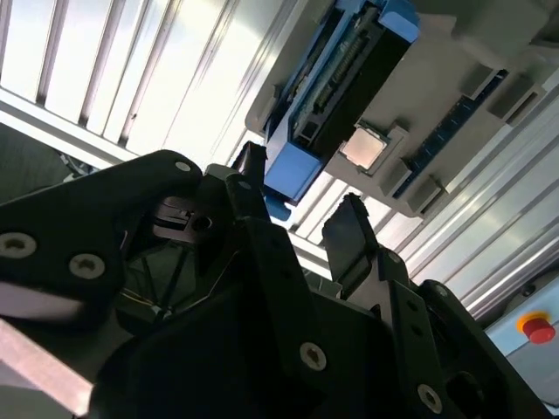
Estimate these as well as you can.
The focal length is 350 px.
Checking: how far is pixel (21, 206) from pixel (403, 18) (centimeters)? 14.1 cm
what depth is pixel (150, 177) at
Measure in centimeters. 9.3 cm
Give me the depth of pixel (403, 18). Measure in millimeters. 135 mm
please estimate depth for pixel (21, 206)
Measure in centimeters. 6.8 cm
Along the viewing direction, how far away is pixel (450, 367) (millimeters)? 97 mm
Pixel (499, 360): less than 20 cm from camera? Yep
